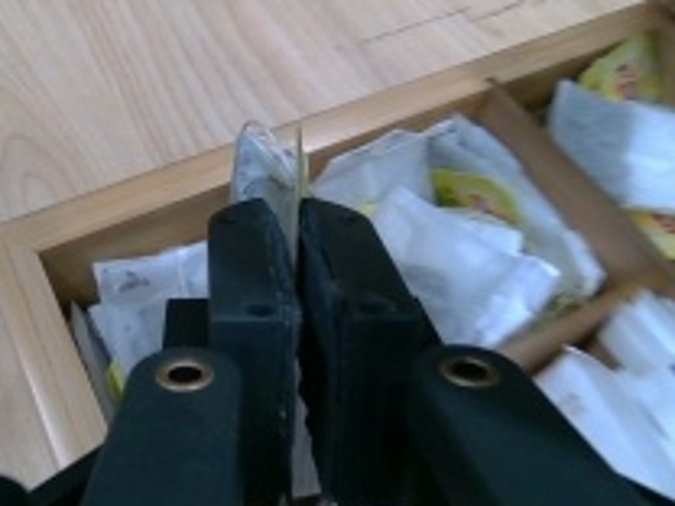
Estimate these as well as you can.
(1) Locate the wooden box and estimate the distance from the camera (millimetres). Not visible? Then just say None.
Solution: (24, 244), 157 mm
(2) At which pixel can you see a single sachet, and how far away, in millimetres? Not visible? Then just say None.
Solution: (270, 170), 111 mm
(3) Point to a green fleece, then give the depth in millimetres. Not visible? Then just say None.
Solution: None
